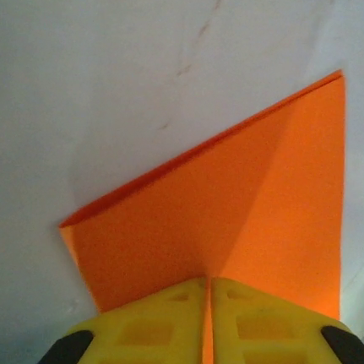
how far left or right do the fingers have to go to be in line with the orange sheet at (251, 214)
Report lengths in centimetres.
Best guess: 1.3 cm right.
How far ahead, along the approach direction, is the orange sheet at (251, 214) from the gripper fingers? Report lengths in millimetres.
That'd be 14 mm.
